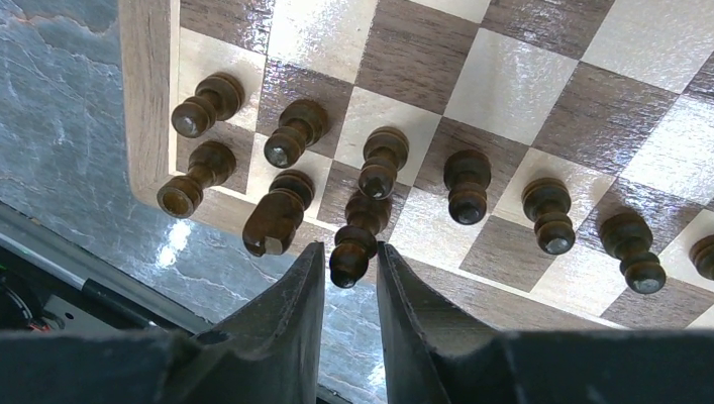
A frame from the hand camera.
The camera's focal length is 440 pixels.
what is distance of the spot at pixel [609, 247] to the camera
Tell me briefly. -> The depth is 14.8 centimetres.
From where the camera is, is the spot at pixel [73, 261] the more distant one compared to the spot at pixel [517, 266]? -> yep
The spot at pixel [221, 75] — depth? Tell me briefly. -> It's 14.9 centimetres away.
how far apart the spot at pixel [221, 75] and the spot at pixel [517, 266]
Tell me briefly. -> Looks like 13.1 centimetres.
depth from camera for the spot at pixel [638, 55]
Tell me briefly. -> It's roughly 12.1 centimetres from the lens.
Tell me the distance from the viewpoint to the spot at pixel [497, 118]. Tell me briefly. -> Close to 13.9 centimetres.
Kindly provide the distance between the spot at pixel [497, 118] and the spot at pixel [609, 247]. Tell me briefly. -> About 6.0 centimetres.
